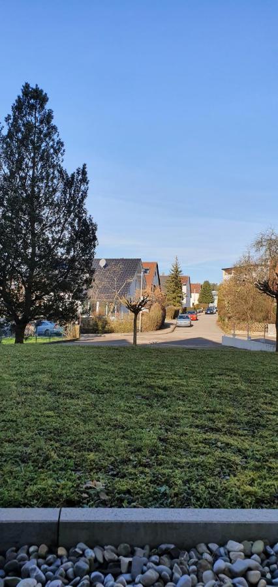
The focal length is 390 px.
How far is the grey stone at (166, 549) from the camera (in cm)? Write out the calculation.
Endpoints: (158, 548), (176, 550)
Physical span ≈ 9.0 cm
Span in the image = √((176 − 158)² + (550 − 548)²) = 18 px
Depth = focal length × physical span ÷ span in the image = 390 × 9.0 ÷ 18 = 195.0 cm
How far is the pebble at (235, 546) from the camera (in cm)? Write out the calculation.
Endpoints: (225, 545), (243, 546)
Physical span ≈ 8.6 cm
Span in the image = √((243 − 225)² + (546 − 545)²) = 18 px
Depth = focal length × physical span ÷ span in the image = 390 × 8.6 ÷ 18 = 186.3 cm
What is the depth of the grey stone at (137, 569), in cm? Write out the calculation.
Endpoints: (138, 556), (134, 580)
Physical span ≈ 11.0 cm
Span in the image = √((138 − 134)² + (580 − 556)²) = 24 px
Depth = focal length × physical span ÷ span in the image = 390 × 11.0 ÷ 24 = 178.8 cm
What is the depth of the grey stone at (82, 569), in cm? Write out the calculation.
Endpoints: (81, 559), (81, 577)
Physical span ≈ 8.4 cm
Span in the image = 577 − 559 = 18 px
Depth = focal length × physical span ÷ span in the image = 390 × 8.4 ÷ 18 = 182.0 cm
